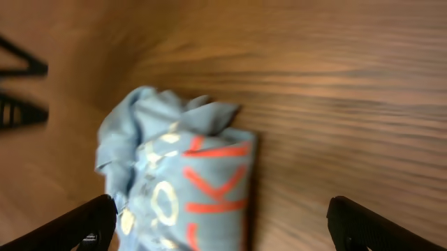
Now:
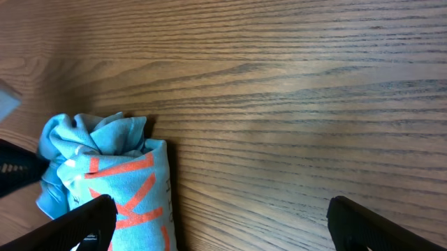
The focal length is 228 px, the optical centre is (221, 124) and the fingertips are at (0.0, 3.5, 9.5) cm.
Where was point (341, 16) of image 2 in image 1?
out of view
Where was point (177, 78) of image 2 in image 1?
[273, 73]
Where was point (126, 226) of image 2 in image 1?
[215, 212]
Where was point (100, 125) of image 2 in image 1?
[193, 105]
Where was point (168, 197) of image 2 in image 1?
[247, 191]
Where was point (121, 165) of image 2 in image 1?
[221, 149]
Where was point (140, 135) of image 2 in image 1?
[225, 122]
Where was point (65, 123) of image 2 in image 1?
[154, 96]
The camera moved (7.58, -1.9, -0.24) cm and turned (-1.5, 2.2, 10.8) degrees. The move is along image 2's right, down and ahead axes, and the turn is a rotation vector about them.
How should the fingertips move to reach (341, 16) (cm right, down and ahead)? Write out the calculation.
In image 1: out of view, so can't triangulate
Depth by eye ≈ 15.6 cm
Right of the camera = (x - centre x) · depth / focal length = (341 - 221) · 15.6 / 228 = 8.2 cm
Down from the camera = (y - centre y) · depth / focal length = (16 - 124) · 15.6 / 228 = -7.4 cm
Offset = (right, down, depth) - fingertips = (8.2, -7.4, 15.6) - (0.0, 3.5, 9.5) = (8.2, -10.9, 6.1) cm
Between the fingers? no
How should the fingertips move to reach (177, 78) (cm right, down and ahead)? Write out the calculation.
In image 1: (273, 73)
Lens distortion: small
Corrected for the turn = (273, 73) rotated by (1.5, -2.2, -10.8) degrees = (253, 59)
Shift in x = 253 - 177 = 76 px
Pixels from centre = 253 - 221 = 32 px
Depth = (focal length · move right - pixels from centre · move ahead) / shift = (228 · 7.58 - 32 · (-0.24)) / 76 = (1728.24 - (-7.68)) / 76 = 1735.92 / 76 = 22.8 cm
Right of the camera = (x - centre x) · depth / focal length = (177 - 221) · 22.8 / 228 = -4.4 cm
Down from the camera = (y - centre y) · depth / focal length = (78 - 124) · 22.8 / 228 = -4.6 cm
Offset = (right, down, depth) - fingertips = (-4.4, -4.6, 22.8) - (0.0, 3.5, 9.5) = (-4.4, -8.1, 13.3) cm
Between the fingers? no
